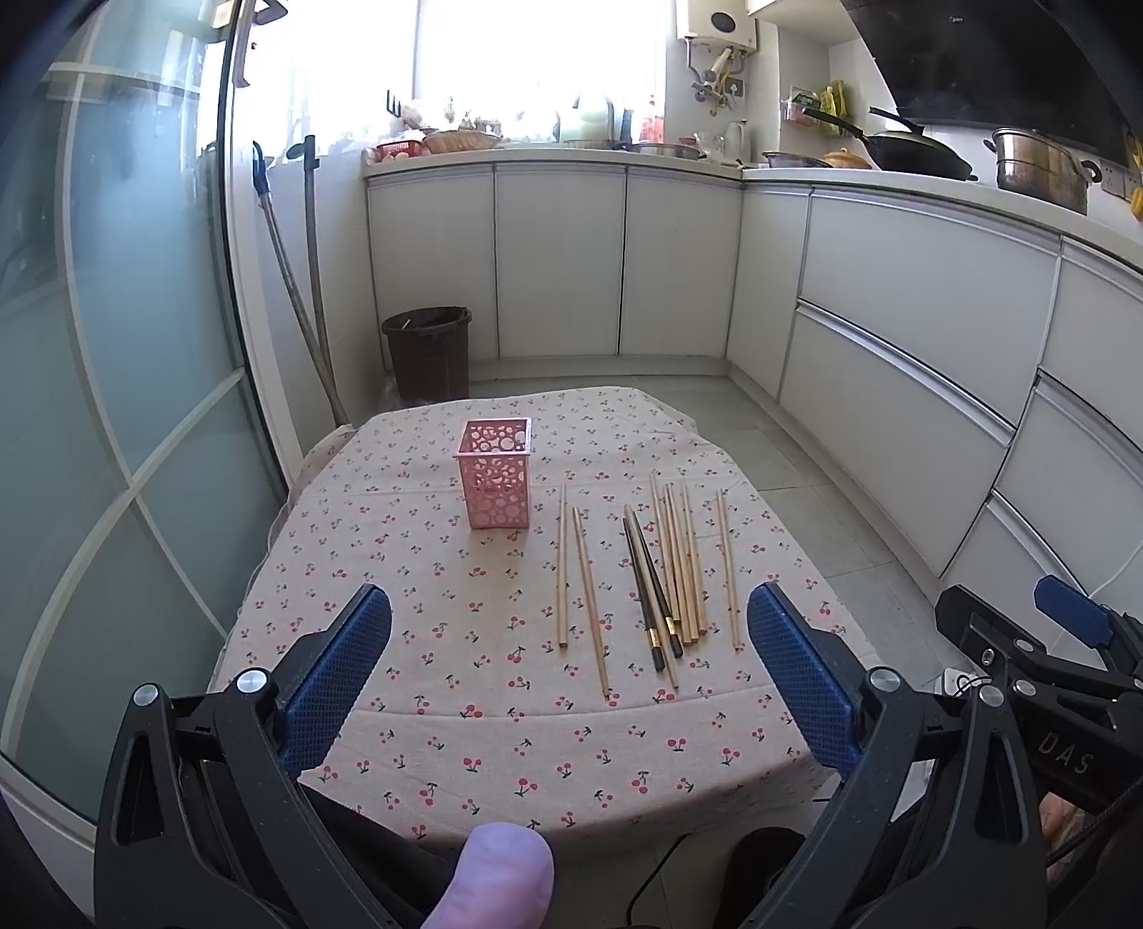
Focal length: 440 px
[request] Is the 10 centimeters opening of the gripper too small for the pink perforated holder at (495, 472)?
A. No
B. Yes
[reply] A. No
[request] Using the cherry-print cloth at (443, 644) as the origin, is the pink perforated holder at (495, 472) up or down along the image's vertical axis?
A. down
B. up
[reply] B. up
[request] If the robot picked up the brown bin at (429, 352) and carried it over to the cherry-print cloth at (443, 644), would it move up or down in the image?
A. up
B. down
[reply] B. down
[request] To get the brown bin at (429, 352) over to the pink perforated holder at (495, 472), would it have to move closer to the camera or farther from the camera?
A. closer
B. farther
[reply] A. closer
